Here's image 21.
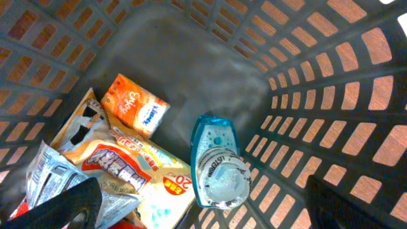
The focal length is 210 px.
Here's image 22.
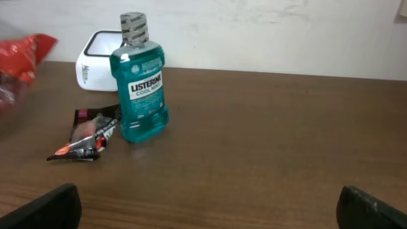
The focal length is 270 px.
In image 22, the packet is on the left.
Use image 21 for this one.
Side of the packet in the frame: left.
